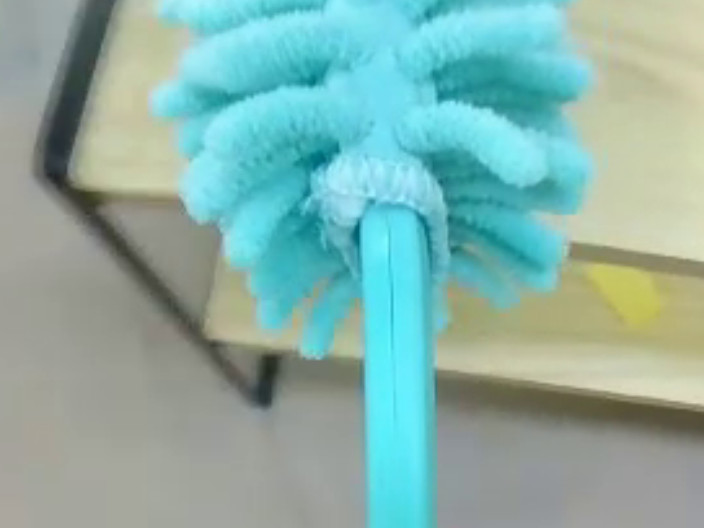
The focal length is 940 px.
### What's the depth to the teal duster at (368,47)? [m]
0.134

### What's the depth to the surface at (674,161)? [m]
0.266

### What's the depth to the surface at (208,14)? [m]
0.144

